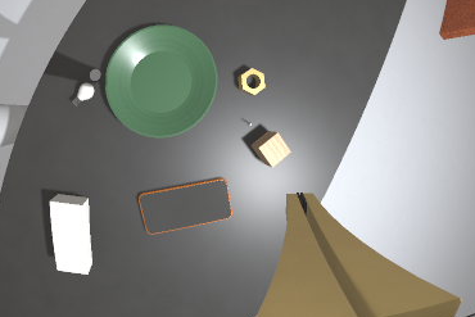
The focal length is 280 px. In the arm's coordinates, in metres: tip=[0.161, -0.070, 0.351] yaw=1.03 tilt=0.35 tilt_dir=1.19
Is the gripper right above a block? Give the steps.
Block: at (71, 234)
Where the gripper would land: (214, 149)
Offset right in the image ≈ -0.244 m
Offset up in the image ≈ -0.114 m
Image right, in the arm's axes = (cos(yaw), sin(yaw)) = (cos(1.03), sin(1.03)) = (0.515, 0.857)
Image up, in the arm's axes = (-sin(yaw), cos(yaw)) = (-0.857, 0.515)
Move = offset right × image right + offset up × image up = -0.244 × (0.515, 0.857) + (-0.114) × (-0.857, 0.515) = (-0.028, -0.268) m
Goal = tip + move = (0.161, -0.070) + (-0.028, -0.268) = (0.133, -0.338) m
Length of the move = √((-0.028)² + (-0.268)²) = 0.269 m
Lined up (within 0.02 m)? 0.269 ≥ 0.02, so no
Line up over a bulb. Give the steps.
Bulb: at (84, 94)
Where the gripper would land: (214, 149)
Offset right in the image ≈ -0.205 m
Offset up in the image ≈ 0.094 m
Image right, in the arm's axes = (cos(yaw), sin(yaw)) = (cos(1.03), sin(1.03)) = (0.515, 0.857)
Image up, in the arm's axes = (-sin(yaw), cos(yaw)) = (-0.857, 0.515)
Move = offset right × image right + offset up × image up = -0.205 × (0.515, 0.857) + 0.094 × (-0.857, 0.515) = (-0.186, -0.127) m
Goal = tip + move = (0.161, -0.070) + (-0.186, -0.127) = (-0.025, -0.197) m
Length of the move = √((-0.186)² + (-0.127)²) = 0.225 m
Lined up before the move (within 0.02 m)? 0.225 ≥ 0.02, so no
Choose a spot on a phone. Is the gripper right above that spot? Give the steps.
Phone: at (185, 205)
Where the gripper would land: (214, 149)
Offset right in the image ≈ -0.054 m
Offset up in the image ≈ -0.089 m
Image right, in the arm's axes = (cos(yaw), sin(yaw)) = (cos(1.03), sin(1.03)) = (0.515, 0.857)
Image up, in the arm's axes = (-sin(yaw), cos(yaw)) = (-0.857, 0.515)
Move = offset right × image right + offset up × image up = -0.054 × (0.515, 0.857) + (-0.089) × (-0.857, 0.515) = (0.048, -0.092) m
Goal = tip + move = (0.161, -0.070) + (0.048, -0.092) = (0.209, -0.162) m
Length of the move = √(0.048² + (-0.092)²) = 0.104 m
Lined up (within 0.02 m)? 0.104 ≥ 0.02, so no
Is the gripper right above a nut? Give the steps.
Nut: at (257, 77)
Where the gripper would land: (214, 149)
Offset right in the image ≈ 0.070 m
Offset up in the image ≈ 0.118 m
Image right, in the arm's axes = (cos(yaw), sin(yaw)) = (cos(1.03), sin(1.03)) = (0.515, 0.857)
Image up, in the arm's axes = (-sin(yaw), cos(yaw)) = (-0.857, 0.515)
Move = offset right × image right + offset up × image up = 0.070 × (0.515, 0.857) + 0.118 × (-0.857, 0.515) = (-0.065, 0.121) m
Goal = tip + move = (0.161, -0.070) + (-0.065, 0.121) = (0.096, 0.051) m
Length of the move = √((-0.065)² + 0.121²) = 0.137 m
Lined up (within 0.02 m)? 0.137 ≥ 0.02, so no
